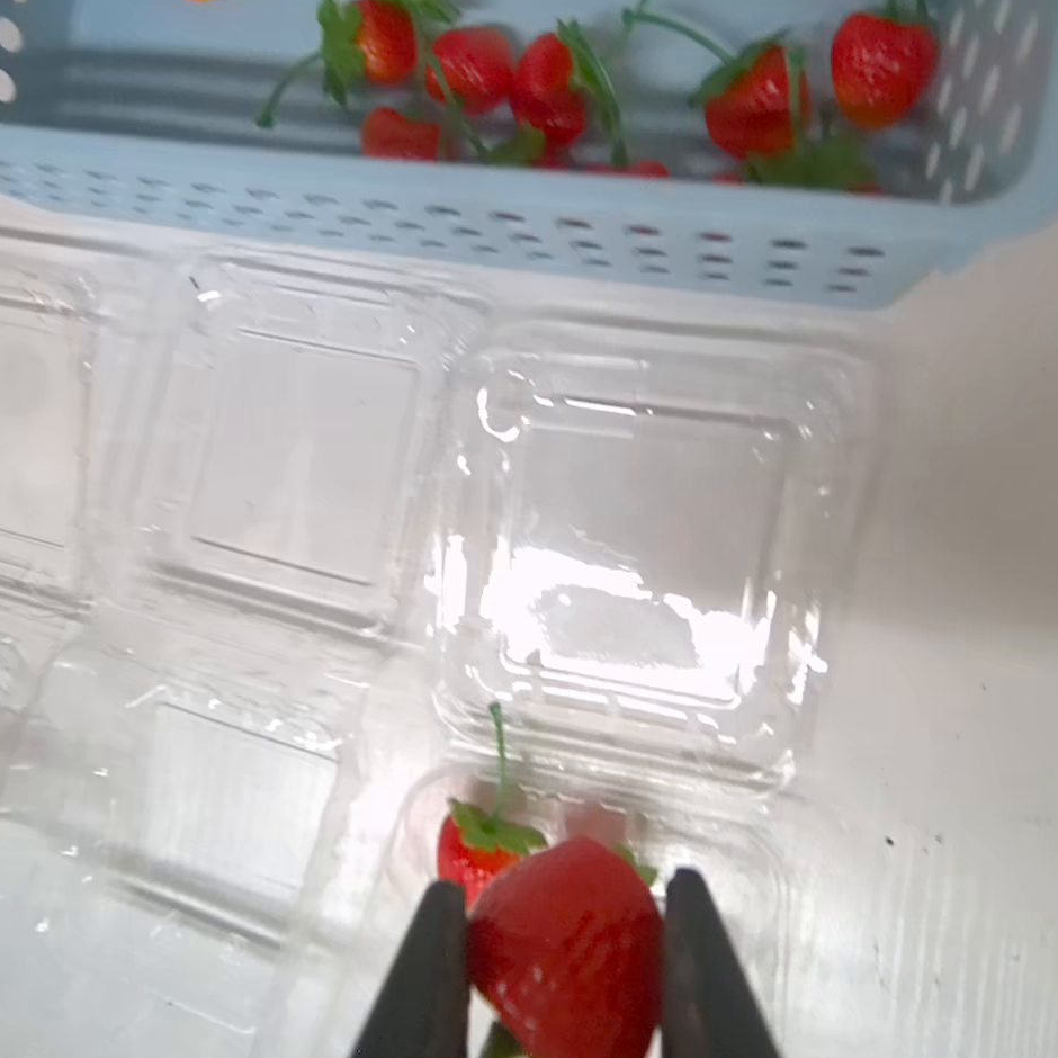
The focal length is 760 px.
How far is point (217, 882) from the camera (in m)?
0.234
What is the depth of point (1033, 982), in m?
0.191
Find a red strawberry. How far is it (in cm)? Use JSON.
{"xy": [566, 921], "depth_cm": 8.6}
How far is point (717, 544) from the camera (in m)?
0.209
